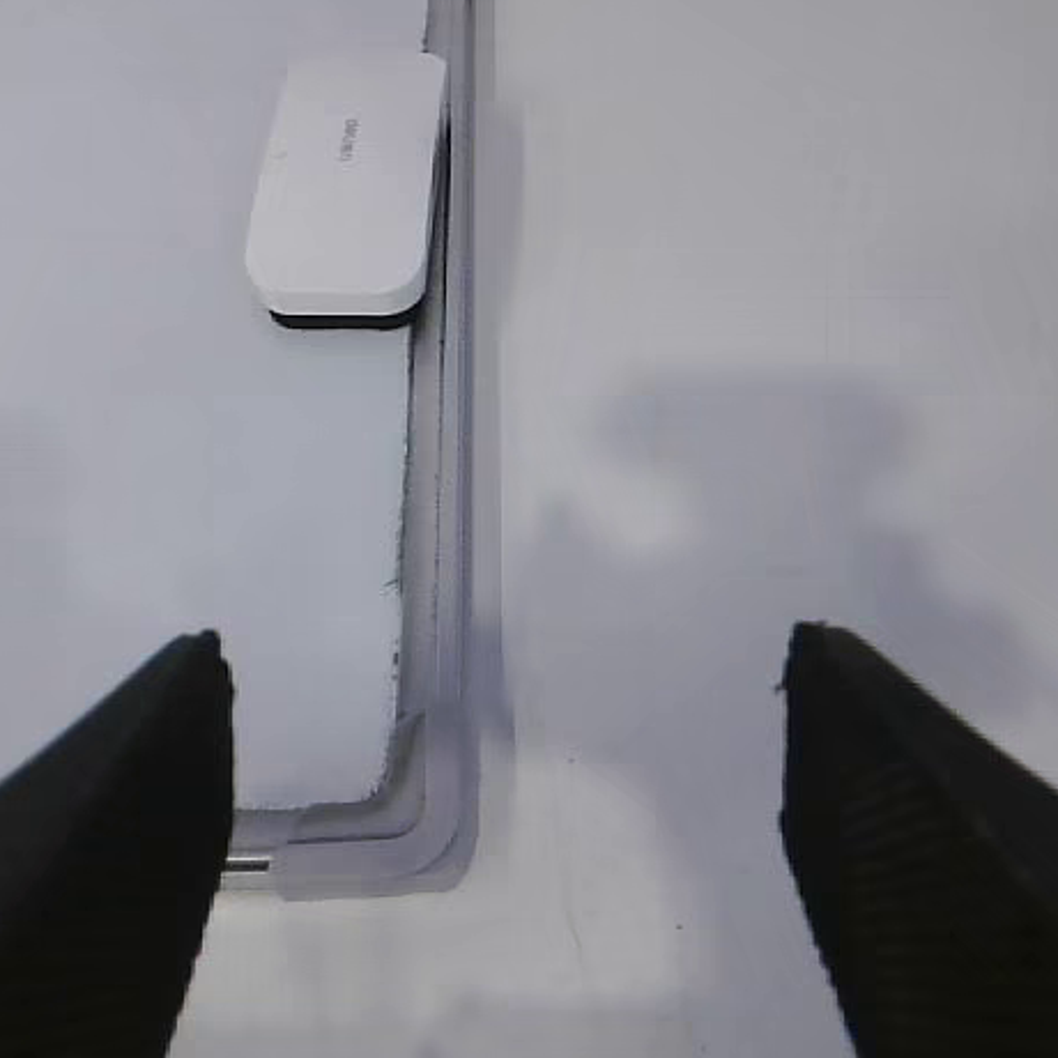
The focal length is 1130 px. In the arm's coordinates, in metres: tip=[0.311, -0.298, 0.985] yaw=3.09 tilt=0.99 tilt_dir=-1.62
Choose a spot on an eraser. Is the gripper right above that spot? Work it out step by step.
Eraser: pixel (350, 180)
Spot straight below the gripper: (490, 978)
Gap right in the picture ≈ -0.048 m
Gap up in the picture ≈ 0.258 m
Picture right, in the arm's axes = (cos(yaw), sin(yaw)) = (cos(3.09), sin(3.09)) = (-0.999, 0.052)
Picture up, in the arm's axes = (-sin(yaw), cos(yaw)) = (-0.052, -0.999)
Move = gap right * picture right + gap up * picture up = -0.048 * (-0.999, 0.052) + 0.258 * (-0.052, -0.999) = (0.035, -0.260) m
Target = tip + move = (0.311, -0.298) + (0.035, -0.260) = (0.346, -0.558) m
Length of the move = sqrt(0.035^2 + (-0.260)^2) = 0.262 m
Lined up (within 0.02 m)? 0.262 >= 0.02, so no
